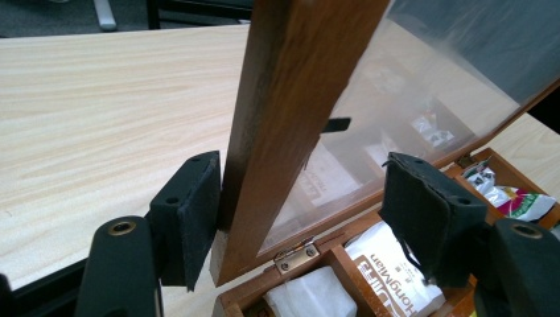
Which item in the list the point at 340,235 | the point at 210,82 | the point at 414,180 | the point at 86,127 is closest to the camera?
the point at 414,180

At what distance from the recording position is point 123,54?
300 mm

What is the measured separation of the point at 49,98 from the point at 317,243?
251mm

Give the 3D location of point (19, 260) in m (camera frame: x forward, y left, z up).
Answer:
(0.160, 0.147, -0.057)

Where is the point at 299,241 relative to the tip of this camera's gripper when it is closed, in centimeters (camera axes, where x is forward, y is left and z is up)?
(3.2, 0.0, -3.4)

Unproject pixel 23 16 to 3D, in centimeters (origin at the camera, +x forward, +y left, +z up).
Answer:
(126.9, 114.2, 63.3)

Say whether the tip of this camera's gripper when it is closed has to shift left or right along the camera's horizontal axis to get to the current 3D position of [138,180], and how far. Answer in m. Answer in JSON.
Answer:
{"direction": "left", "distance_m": 0.114}

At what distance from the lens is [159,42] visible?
32.9 cm

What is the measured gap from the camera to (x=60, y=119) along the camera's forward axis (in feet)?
0.750

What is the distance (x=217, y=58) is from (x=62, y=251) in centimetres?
24.6

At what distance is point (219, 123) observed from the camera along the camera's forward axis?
0.268 m

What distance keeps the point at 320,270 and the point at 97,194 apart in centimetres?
15.7

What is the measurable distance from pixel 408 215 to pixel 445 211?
1.4 cm

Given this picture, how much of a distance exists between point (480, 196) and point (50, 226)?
0.291m

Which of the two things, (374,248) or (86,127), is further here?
(86,127)

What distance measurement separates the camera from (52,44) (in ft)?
0.936

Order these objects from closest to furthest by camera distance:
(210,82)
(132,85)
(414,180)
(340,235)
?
(414,180), (340,235), (132,85), (210,82)

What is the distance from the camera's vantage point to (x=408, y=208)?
0.260 ft

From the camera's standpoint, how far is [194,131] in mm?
254

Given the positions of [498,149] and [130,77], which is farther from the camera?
[498,149]

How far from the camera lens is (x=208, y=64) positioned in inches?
12.78

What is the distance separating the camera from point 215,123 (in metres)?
0.267

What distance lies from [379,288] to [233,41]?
1.079ft

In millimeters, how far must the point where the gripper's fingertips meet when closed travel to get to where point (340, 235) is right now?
63

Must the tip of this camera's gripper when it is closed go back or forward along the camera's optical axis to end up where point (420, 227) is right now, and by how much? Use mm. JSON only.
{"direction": "back", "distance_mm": 40}

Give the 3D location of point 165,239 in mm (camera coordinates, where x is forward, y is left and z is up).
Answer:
(68, 27, -19)

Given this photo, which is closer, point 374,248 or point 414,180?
point 414,180
